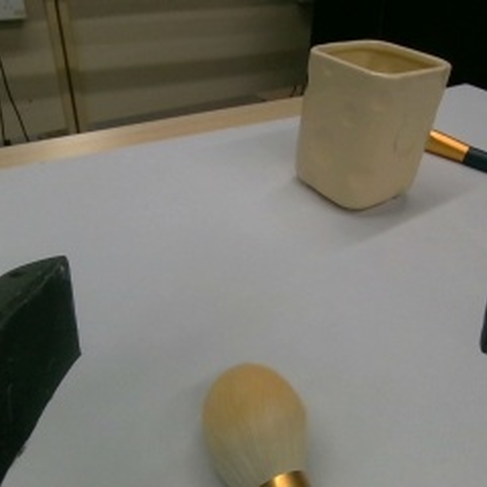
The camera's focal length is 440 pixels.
Would the camera flash's light be stronger by the time it reached the gold ferrule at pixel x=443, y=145 than at the cup? Answer: no
Imagine wiping the image blank with a sideways stroke beginning at the right border. Does the cup vanish ahead of the centre point? Answer: yes
The gold ferrule would end up on which side, left or right, if the picture were turned through 360°? Answer: right
